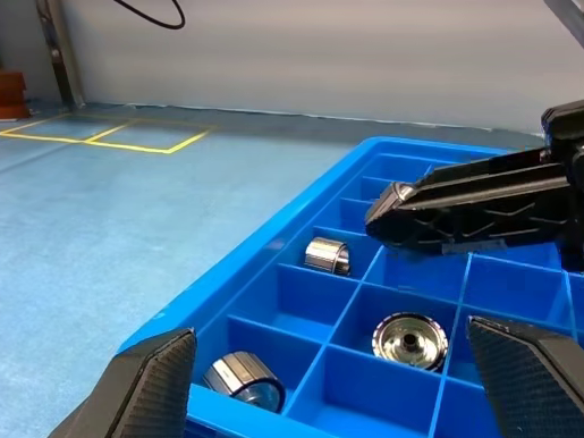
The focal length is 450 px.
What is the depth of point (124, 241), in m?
0.388
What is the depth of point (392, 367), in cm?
19.4
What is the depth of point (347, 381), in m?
0.209
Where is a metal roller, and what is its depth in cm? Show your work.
Position in the image: (237, 375)
Edges: (213, 364), (285, 392)
Size in the image = sqrt((285 - 213)^2 + (392 - 364)^2) = 77 px
Actual size: about 3.3 cm
Distance = focal length * actual size / size in the image = 450 * 3.3 / 77 = 19.3 cm
